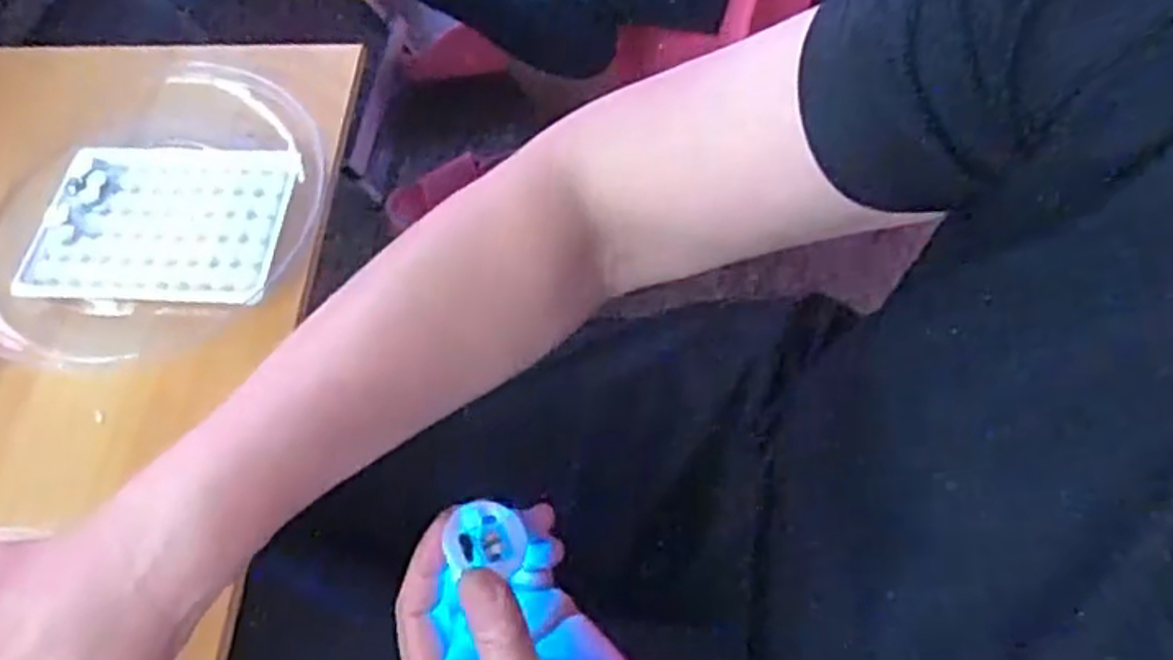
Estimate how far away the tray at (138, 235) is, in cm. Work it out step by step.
Edge pixels: (10, 290), (299, 158)
True size ~ 16.8 cm
Size in the image = sqrt((299 - 10)**2 + (290 - 158)**2) = 318 px
Focal length ~ 930 px
Distance from the camera = focal length * true size / size in the image = 930 * 16.8 / 318 = 49.1 cm
